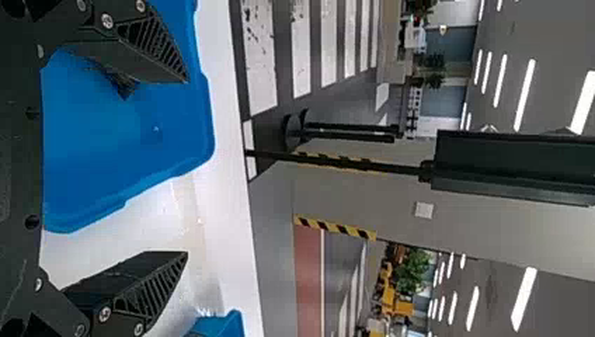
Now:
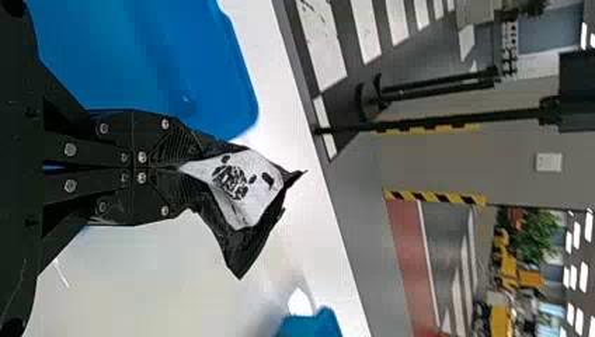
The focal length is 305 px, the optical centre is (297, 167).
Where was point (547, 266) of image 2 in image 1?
[418, 297]
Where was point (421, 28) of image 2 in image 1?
[347, 77]
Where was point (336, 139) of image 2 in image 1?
[257, 163]
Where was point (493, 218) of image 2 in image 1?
[382, 252]
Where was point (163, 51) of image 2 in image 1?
[145, 88]
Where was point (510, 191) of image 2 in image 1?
[394, 230]
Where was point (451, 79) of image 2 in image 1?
[362, 127]
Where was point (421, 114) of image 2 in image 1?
[335, 153]
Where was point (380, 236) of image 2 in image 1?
[284, 259]
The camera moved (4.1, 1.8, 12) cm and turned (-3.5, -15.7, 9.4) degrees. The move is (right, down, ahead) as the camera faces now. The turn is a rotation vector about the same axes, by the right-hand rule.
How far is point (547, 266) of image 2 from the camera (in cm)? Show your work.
Match in image 1: (418, 297)
Lens distortion: small
Without the rotation = (418, 297) rotated by (3.5, 15.7, -9.4) degrees = (548, 264)
Shift in y = 264 - 266 = -2 px, too small to triangulate
Depth ≈ 911.4 cm
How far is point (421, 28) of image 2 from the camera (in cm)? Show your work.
Match in image 1: (347, 77)
Lens distortion: small
Without the rotation = (347, 77) rotated by (3.5, 15.7, -9.4) degrees = (422, 33)
Shift in y = 33 - 28 = 5 px, too small to triangulate
Depth ≈ 374.5 cm
